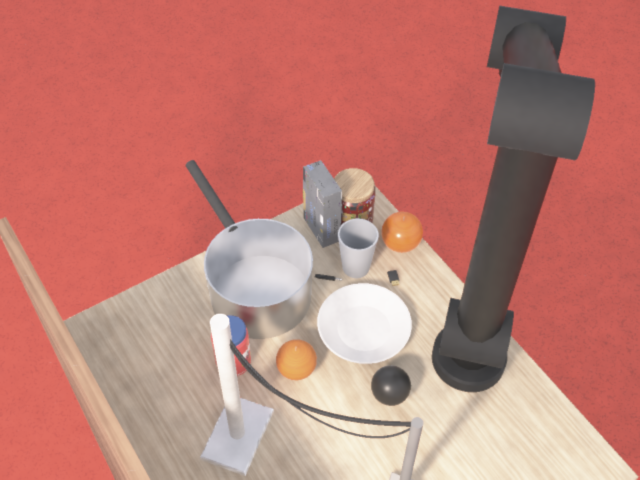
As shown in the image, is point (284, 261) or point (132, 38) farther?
point (132, 38)

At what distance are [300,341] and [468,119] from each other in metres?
1.90

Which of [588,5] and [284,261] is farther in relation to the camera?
[588,5]

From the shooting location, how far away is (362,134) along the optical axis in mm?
3189

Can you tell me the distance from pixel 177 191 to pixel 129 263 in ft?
1.10

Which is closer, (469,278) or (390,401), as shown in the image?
(469,278)

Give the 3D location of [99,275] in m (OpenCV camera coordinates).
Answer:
(-0.713, 0.115, 2.796)

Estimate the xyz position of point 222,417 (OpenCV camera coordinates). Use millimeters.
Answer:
(-170, 309, 1506)

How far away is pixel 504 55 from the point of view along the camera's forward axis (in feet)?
4.38

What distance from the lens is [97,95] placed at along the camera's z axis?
3305mm

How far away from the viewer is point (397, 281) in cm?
169.5

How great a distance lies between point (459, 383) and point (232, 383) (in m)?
0.44

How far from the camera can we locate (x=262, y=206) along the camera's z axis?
2.98 m

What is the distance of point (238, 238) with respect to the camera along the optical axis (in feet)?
5.49

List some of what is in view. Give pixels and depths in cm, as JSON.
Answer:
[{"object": "jar", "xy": [356, 194], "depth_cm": 168.3}, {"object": "box", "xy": [321, 203], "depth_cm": 164.9}]

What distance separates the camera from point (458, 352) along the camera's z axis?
1487 millimetres

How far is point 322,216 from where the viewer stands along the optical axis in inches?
65.87

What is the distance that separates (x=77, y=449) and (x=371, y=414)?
1.22 m
